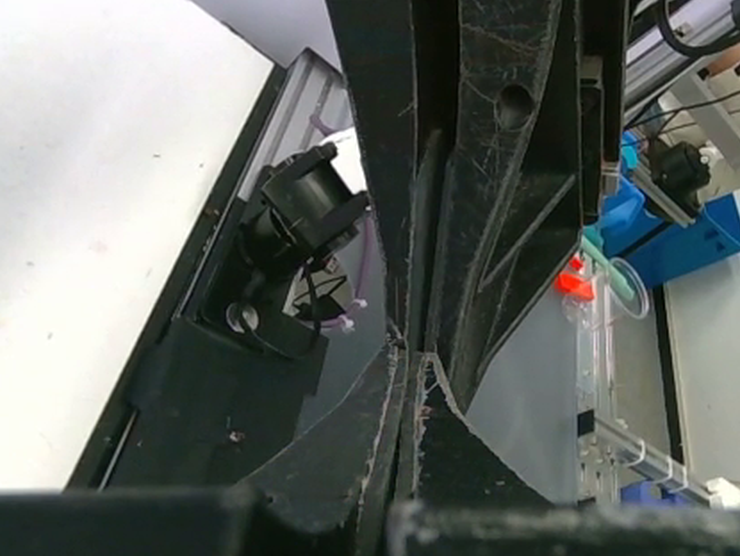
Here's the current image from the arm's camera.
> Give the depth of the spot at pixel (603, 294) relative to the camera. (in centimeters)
approximately 104.0 cm
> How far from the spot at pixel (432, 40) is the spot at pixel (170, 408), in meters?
approximately 0.462 m
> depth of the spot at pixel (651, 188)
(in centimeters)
approximately 141.4 cm
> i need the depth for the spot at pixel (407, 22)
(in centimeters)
approximately 14.7 cm
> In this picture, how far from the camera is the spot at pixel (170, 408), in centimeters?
approximately 55.7 cm
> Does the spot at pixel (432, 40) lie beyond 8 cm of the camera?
yes
